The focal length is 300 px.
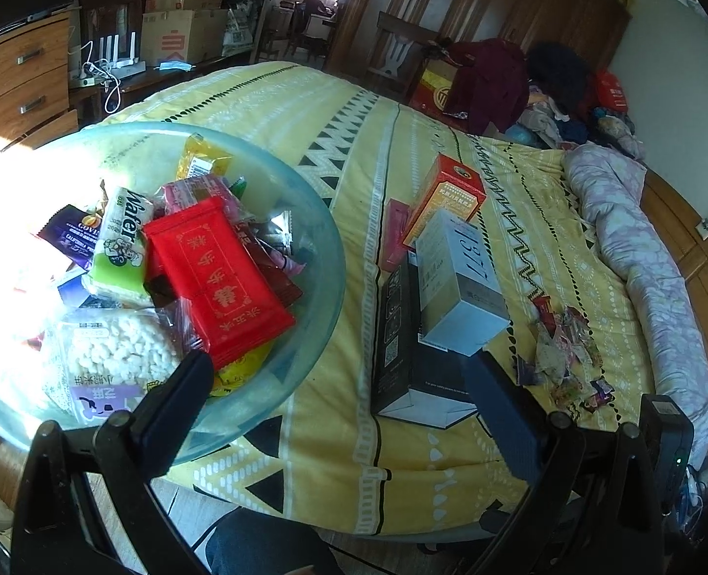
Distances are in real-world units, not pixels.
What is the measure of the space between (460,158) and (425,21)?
1394 mm

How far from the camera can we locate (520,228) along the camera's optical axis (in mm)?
732

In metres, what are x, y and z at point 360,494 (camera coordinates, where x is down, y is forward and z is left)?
(0.194, 0.233, -0.010)

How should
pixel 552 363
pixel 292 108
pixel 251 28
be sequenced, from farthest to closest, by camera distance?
pixel 251 28
pixel 292 108
pixel 552 363

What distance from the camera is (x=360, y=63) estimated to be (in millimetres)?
1645

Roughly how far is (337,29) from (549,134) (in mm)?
1534

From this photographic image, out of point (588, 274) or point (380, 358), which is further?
point (588, 274)

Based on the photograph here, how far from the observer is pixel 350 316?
33.6cm

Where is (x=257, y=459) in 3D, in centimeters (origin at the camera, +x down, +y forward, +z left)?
(14.7, 21.6, 7.8)

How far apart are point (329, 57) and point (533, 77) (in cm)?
136.6

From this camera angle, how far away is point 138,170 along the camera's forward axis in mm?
264

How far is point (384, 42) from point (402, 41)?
0.399 feet

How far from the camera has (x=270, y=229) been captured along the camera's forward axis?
0.874 ft

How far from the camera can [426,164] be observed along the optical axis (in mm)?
733

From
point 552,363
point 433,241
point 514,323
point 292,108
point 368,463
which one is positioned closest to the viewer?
point 368,463

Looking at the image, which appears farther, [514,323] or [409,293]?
[514,323]

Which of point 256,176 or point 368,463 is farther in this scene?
point 256,176

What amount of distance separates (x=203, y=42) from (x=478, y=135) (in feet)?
5.316

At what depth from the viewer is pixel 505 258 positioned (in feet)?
1.990

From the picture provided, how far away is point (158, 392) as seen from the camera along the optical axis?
7.2cm

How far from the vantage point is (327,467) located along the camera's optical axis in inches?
8.58

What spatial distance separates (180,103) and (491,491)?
918 mm

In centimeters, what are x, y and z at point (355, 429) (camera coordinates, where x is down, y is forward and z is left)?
(12.8, 25.1, -0.3)
